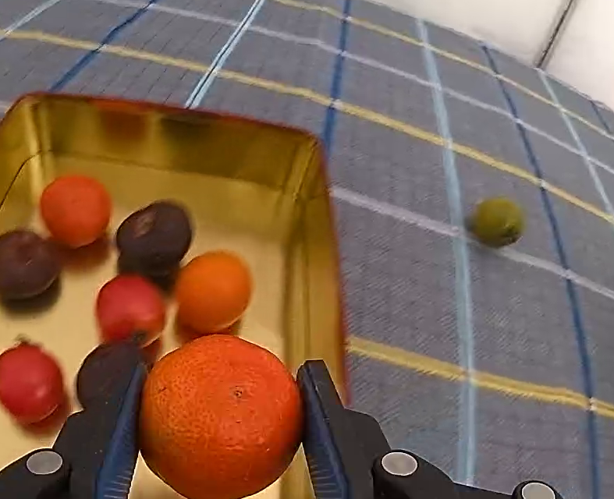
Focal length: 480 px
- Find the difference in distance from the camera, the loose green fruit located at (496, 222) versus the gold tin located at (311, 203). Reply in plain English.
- 5cm farther.
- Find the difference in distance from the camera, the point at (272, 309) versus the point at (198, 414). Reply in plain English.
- 15cm farther.
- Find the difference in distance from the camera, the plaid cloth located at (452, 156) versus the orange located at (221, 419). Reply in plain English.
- 29cm farther.
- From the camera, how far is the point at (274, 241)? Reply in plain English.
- Its depth is about 27cm.
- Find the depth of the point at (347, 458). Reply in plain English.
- 9cm.
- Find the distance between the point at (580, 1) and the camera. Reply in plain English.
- Estimated at 81cm.
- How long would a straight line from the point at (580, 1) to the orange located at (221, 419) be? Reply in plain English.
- It comes to 109cm.
